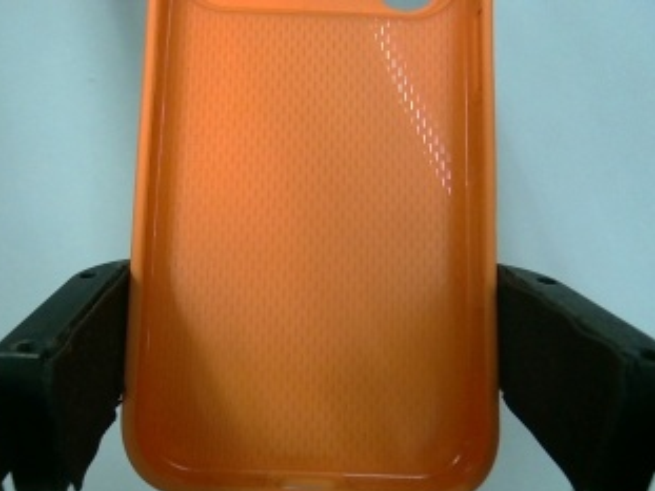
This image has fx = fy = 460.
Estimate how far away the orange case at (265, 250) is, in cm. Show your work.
Actual size ≈ 6.7 cm
Edge pixels: (133, 250), (493, 250)
Size in the image = 493 - 133 = 360 px
Depth = focal length * actual size / size in the image = 460 * 6.7 / 360 = 8.6 cm
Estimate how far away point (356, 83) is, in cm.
9.2
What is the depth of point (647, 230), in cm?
18.3
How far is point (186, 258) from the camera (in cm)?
9.0
